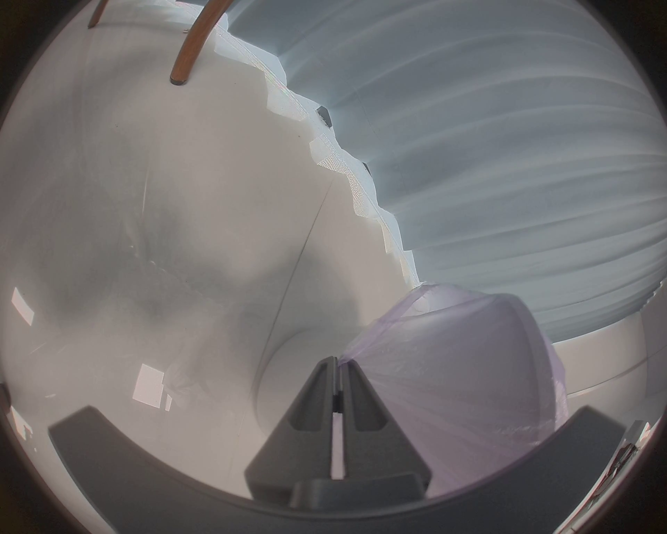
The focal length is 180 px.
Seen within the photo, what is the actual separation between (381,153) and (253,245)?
0.405 meters

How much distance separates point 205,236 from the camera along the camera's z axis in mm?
162

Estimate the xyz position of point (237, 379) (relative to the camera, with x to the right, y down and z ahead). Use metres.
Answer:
(-0.102, 0.118, 0.158)

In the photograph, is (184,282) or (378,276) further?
(378,276)

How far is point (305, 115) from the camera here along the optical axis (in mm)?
356

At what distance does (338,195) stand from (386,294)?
298 millimetres

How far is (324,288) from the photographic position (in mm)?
297

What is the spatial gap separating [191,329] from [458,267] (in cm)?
81.0

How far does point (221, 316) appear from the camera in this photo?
16.3cm

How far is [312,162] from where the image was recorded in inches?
13.21

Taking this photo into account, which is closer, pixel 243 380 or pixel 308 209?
pixel 243 380

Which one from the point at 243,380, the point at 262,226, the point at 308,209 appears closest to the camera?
the point at 243,380

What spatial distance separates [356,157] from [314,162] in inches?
5.60

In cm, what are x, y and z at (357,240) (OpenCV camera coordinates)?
(5.7, -6.3, 42.0)

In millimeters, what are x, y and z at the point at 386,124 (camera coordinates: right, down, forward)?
(109, -297, 306)

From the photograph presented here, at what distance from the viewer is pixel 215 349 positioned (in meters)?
0.150

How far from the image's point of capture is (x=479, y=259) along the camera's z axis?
576 mm

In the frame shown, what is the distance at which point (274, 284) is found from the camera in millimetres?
223

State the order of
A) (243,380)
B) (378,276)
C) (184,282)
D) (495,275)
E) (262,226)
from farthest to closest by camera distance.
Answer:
1. (495,275)
2. (378,276)
3. (262,226)
4. (243,380)
5. (184,282)

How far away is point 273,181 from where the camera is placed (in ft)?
0.815

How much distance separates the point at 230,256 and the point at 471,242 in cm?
72.9

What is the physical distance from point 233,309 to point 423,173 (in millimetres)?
500

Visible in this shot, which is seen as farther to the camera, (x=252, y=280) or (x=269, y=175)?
(x=269, y=175)
